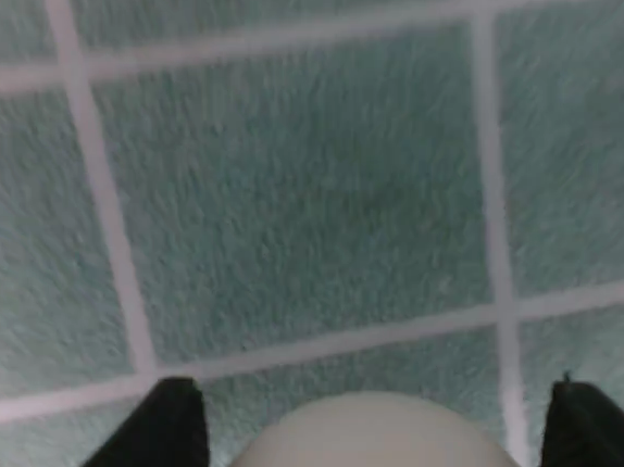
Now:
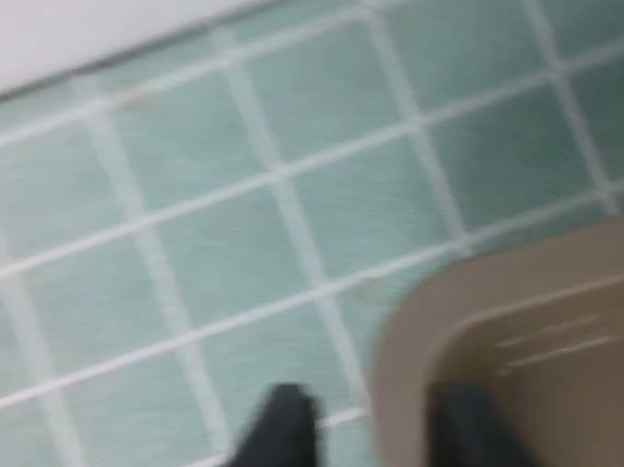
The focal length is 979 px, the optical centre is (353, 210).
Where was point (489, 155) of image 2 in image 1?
out of view
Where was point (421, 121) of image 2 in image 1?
out of view
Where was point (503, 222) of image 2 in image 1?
out of view
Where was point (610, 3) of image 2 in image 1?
out of view
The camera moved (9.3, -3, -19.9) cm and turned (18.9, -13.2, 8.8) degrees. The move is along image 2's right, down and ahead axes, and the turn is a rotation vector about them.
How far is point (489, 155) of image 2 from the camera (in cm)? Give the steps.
Match in image 1: out of view, so can't triangulate
Depth ≈ 31.4 cm
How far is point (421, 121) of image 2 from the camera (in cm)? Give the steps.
Match in image 1: out of view, so can't triangulate
Depth ≈ 31.5 cm
